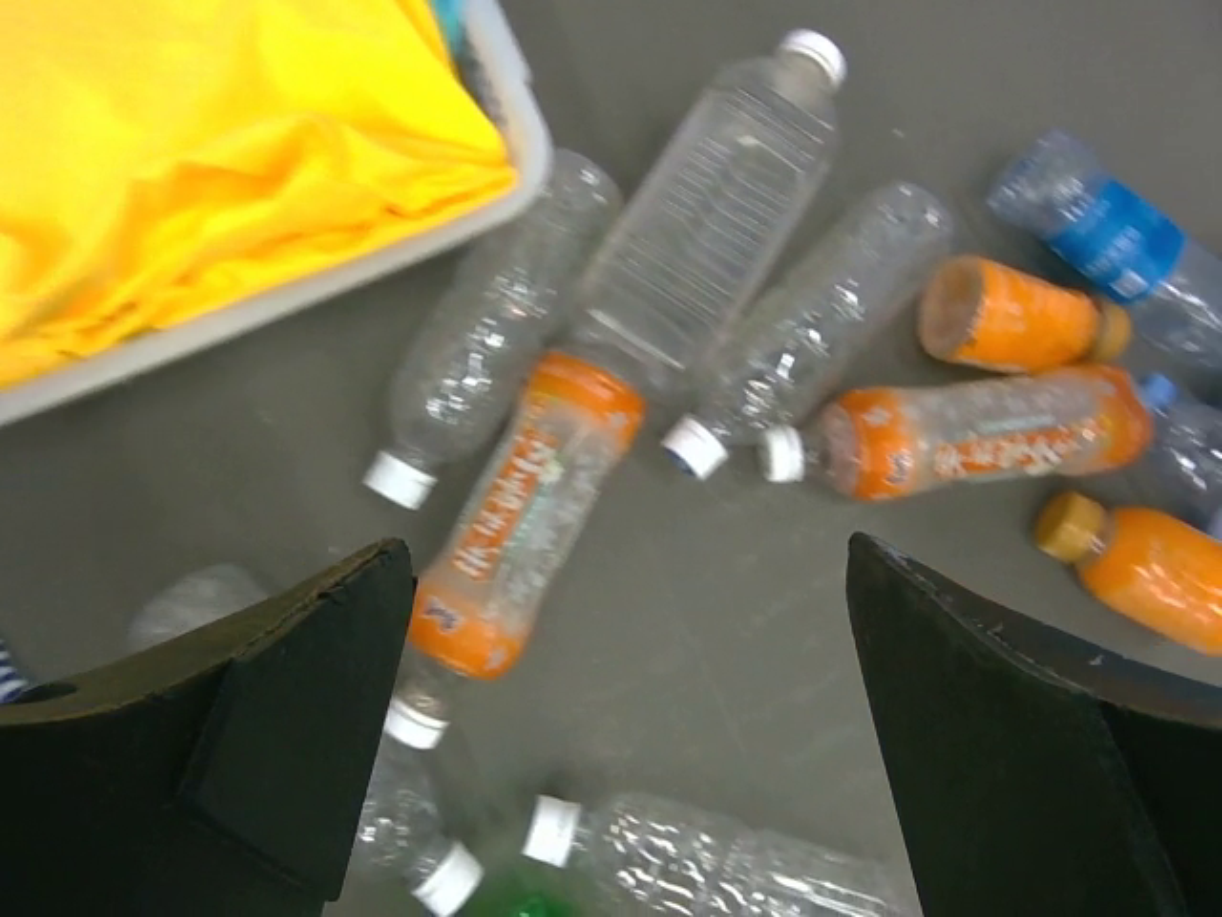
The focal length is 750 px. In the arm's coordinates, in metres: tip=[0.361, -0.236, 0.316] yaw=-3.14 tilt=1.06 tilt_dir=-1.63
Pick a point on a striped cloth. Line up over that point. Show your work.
Striped cloth: pixel (10, 679)
Going straight down, the gripper lands at: (578, 587)
Offset right in the picture ≈ -0.302 m
Offset up in the picture ≈ -0.051 m
Picture right, in the arm's axes = (cos(yaw), sin(yaw)) = (cos(-3.14), sin(-3.14)) = (-1.000, -0.002)
Picture up, in the arm's axes = (-sin(yaw), cos(yaw)) = (0.002, -1.000)
Move = offset right × picture right + offset up × picture up = -0.302 × (-1.000, -0.002) + (-0.051) × (0.002, -1.000) = (0.302, 0.052) m
New position = tip + move = (0.361, -0.236) + (0.302, 0.052) = (0.663, -0.184) m
Length of the move = √(0.302² + 0.052²) = 0.306 m
Lined up to begin with (within 0.02 m)? 0.306 ≥ 0.02, so no
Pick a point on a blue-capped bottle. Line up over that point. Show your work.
Blue-capped bottle: pixel (1054, 191)
Going straight down, the gripper lands at: (578, 587)
Offset right in the picture ≈ 0.278 m
Offset up in the picture ≈ 0.231 m
Picture right, in the arm's axes = (cos(yaw), sin(yaw)) = (cos(-3.14), sin(-3.14)) = (-1.000, -0.002)
Picture up, in the arm's axes = (-sin(yaw), cos(yaw)) = (0.002, -1.000)
Move = offset right × picture right + offset up × picture up = 0.278 × (-1.000, -0.002) + 0.231 × (0.002, -1.000) = (-0.278, -0.232) m
New position = tip + move = (0.361, -0.236) + (-0.278, -0.232) = (0.083, -0.468) m
Length of the move = √((-0.278)² + (-0.232)²) = 0.362 m
Lined up to begin with (within 0.02 m)? 0.362 ≥ 0.02, so no
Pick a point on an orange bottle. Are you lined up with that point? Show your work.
Orange bottle: pixel (1148, 564)
Going straight down, the gripper lands at: (578, 587)
Offset right in the picture ≈ 0.319 m
Offset up in the picture ≈ 0.011 m
Picture right, in the arm's axes = (cos(yaw), sin(yaw)) = (cos(-3.14), sin(-3.14)) = (-1.000, -0.002)
Picture up, in the arm's axes = (-sin(yaw), cos(yaw)) = (0.002, -1.000)
Move = offset right × picture right + offset up × picture up = 0.319 × (-1.000, -0.002) + 0.011 × (0.002, -1.000) = (-0.319, -0.012) m
New position = tip + move = (0.361, -0.236) + (-0.319, -0.012) = (0.042, -0.248) m
Length of the move = √((-0.319)² + (-0.012)²) = 0.319 m
Lined up (within 0.02 m)? 0.319 ≥ 0.02, so no
